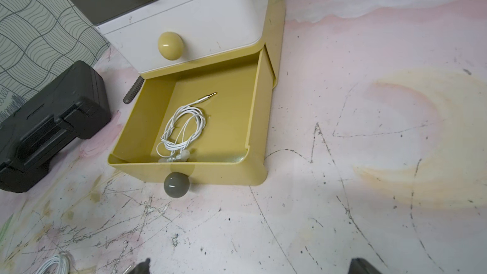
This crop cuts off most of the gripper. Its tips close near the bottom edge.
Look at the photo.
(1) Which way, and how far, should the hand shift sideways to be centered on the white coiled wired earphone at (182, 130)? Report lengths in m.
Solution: Left by 0.106 metres
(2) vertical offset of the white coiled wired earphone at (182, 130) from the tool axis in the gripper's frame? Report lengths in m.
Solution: Down by 0.033 metres
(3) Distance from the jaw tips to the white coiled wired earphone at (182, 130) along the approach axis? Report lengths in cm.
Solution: 24.4 centimetres
